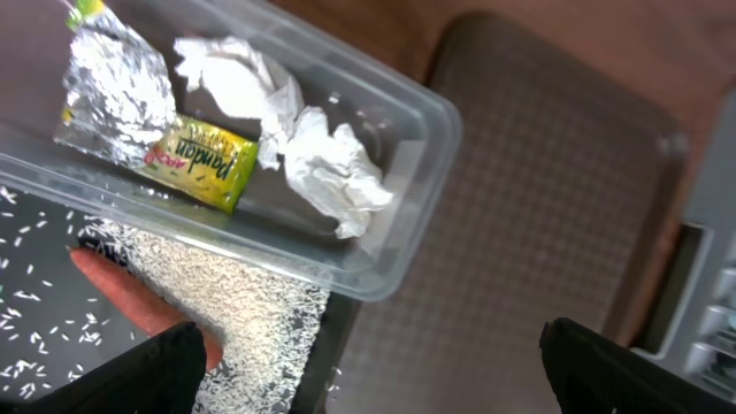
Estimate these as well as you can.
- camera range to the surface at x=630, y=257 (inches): 16
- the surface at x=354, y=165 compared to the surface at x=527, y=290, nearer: surface at x=354, y=165
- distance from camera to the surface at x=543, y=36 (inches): 14
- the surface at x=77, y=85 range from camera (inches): 9
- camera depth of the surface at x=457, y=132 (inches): 9
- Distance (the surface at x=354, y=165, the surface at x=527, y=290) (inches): 9
